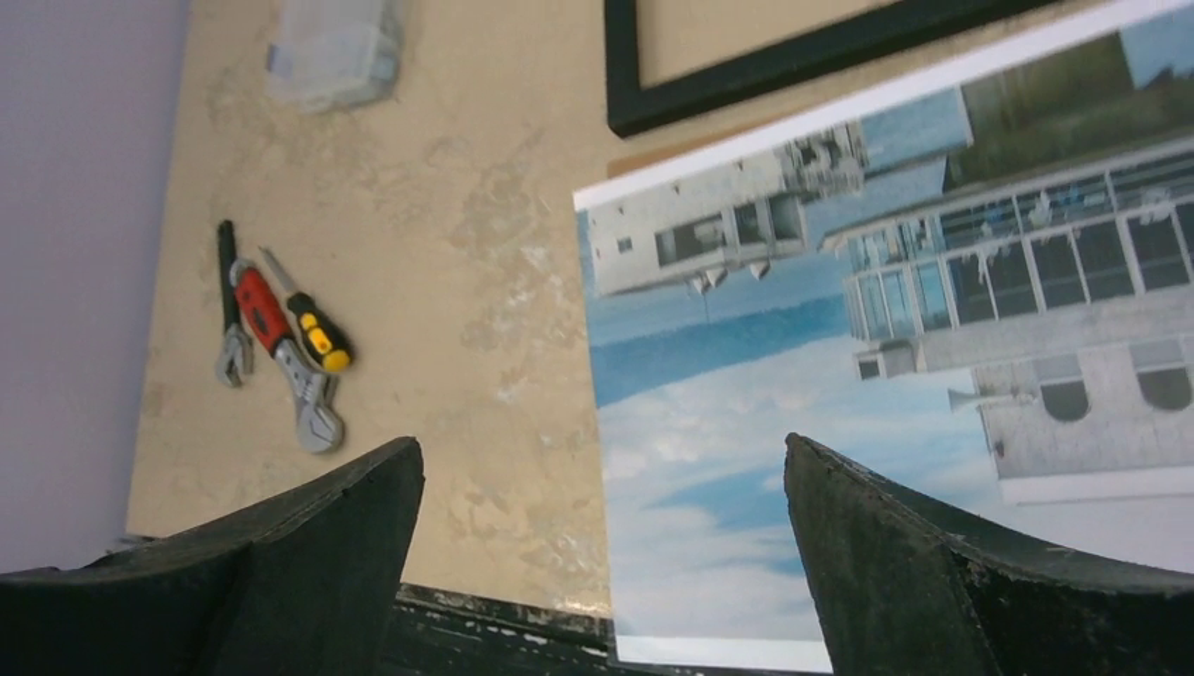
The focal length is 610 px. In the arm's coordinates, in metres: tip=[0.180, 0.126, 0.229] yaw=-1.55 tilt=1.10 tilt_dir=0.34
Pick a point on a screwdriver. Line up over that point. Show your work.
Screwdriver: pixel (325, 341)
Where the gripper would land: (809, 461)
Gap right in the image ~ -0.377 m
Gap up in the image ~ 0.100 m
Image right, in the arm's axes = (cos(yaw), sin(yaw)) = (cos(-1.55), sin(-1.55)) = (0.021, -1.000)
Image up, in the arm's axes = (-sin(yaw), cos(yaw)) = (1.000, 0.021)
Move = gap right * image right + gap up * image up = -0.377 * (0.021, -1.000) + 0.100 * (1.000, 0.021) = (0.092, 0.379) m
Goal = tip + move = (0.180, 0.126) + (0.092, 0.379) = (0.272, 0.505) m
Distance to move = sqrt(0.092**2 + 0.379**2) = 0.390 m
Lined up before the move (within 0.02 m)? 0.390 >= 0.02, so no
